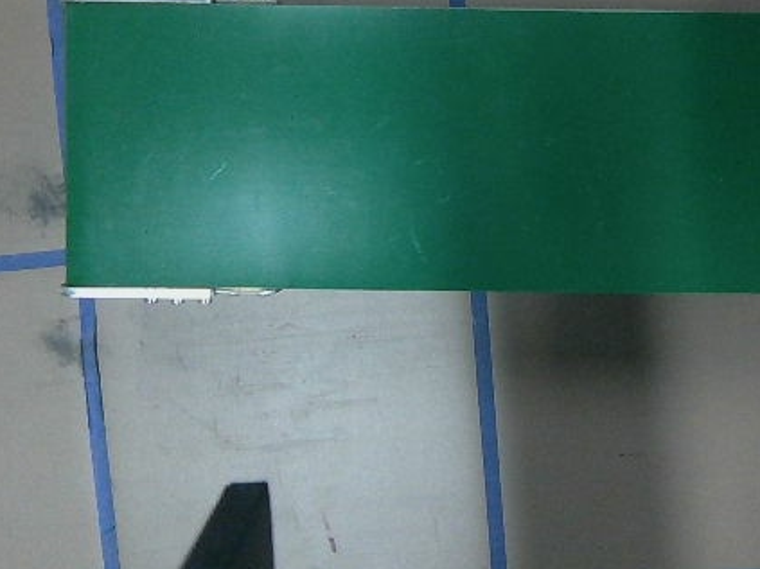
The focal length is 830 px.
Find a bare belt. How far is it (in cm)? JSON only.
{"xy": [539, 149], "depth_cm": 44.5}
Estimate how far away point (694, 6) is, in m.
0.51
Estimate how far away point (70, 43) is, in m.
0.43
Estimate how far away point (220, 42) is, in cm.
43.8
